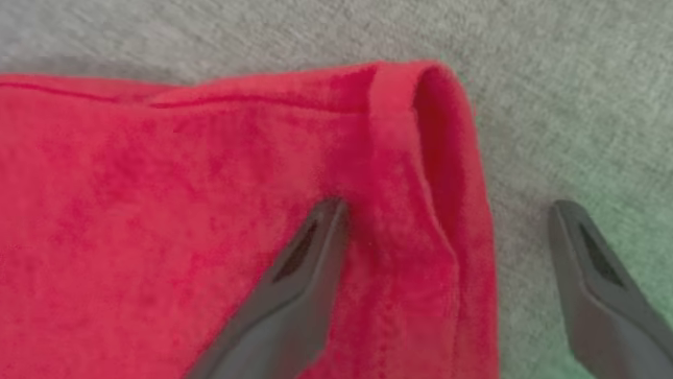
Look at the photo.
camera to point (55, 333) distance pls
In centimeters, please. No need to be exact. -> It's roughly 11 centimeters from the lens.
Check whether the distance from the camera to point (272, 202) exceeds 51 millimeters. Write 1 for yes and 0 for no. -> 1
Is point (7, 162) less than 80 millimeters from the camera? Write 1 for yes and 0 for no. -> 0
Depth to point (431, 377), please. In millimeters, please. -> The camera is 95 millimeters from point (431, 377).
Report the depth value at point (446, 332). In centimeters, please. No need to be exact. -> Roughly 9 centimeters from the viewpoint.
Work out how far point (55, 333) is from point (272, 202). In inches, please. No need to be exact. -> My estimate is 2 inches.
